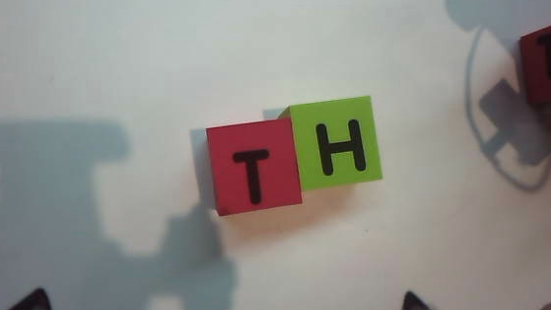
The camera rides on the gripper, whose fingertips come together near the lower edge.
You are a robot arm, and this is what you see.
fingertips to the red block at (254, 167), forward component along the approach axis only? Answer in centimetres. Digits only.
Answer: 14.7
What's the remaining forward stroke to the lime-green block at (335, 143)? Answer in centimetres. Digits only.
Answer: 16.3
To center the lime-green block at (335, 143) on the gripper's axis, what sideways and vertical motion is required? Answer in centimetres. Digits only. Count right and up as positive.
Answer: (4.8, -5.7)
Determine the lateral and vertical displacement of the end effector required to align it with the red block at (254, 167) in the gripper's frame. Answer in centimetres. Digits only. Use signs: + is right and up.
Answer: (0.1, -6.3)
